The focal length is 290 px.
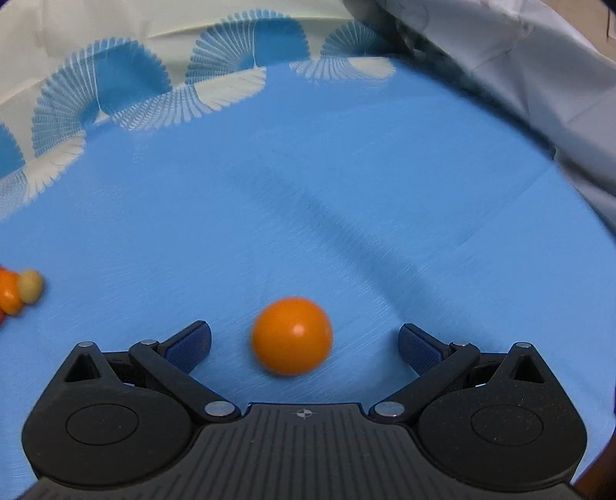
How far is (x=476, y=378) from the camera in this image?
76 mm

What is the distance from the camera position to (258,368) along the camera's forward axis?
0.13m

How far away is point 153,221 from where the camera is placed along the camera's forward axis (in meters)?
0.20

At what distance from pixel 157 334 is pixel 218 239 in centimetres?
7.4

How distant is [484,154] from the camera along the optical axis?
0.26 m

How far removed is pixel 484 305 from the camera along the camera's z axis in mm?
141

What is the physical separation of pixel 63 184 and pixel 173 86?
24.2 cm

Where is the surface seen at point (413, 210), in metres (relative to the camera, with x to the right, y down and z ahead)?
(0.077, -0.034, 0.195)

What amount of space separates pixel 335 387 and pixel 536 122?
494mm

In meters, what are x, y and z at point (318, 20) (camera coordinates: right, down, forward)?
(0.027, -0.480, 0.437)

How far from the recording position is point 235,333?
14.1 cm

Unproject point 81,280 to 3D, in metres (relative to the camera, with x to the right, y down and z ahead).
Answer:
(-0.167, 0.017, 0.167)

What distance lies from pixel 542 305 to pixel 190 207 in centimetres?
26.6

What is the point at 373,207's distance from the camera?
198mm

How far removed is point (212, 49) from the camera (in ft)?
1.25

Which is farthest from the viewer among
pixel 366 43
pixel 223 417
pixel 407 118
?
pixel 366 43

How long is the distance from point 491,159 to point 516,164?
37 millimetres

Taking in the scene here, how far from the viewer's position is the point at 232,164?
24.6 cm

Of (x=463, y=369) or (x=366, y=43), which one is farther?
(x=366, y=43)

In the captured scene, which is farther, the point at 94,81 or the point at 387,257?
the point at 94,81

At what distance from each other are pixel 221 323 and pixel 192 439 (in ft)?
0.33

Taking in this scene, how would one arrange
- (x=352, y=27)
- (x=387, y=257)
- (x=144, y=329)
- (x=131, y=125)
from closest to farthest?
(x=144, y=329)
(x=387, y=257)
(x=131, y=125)
(x=352, y=27)

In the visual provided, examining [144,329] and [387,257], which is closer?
[144,329]
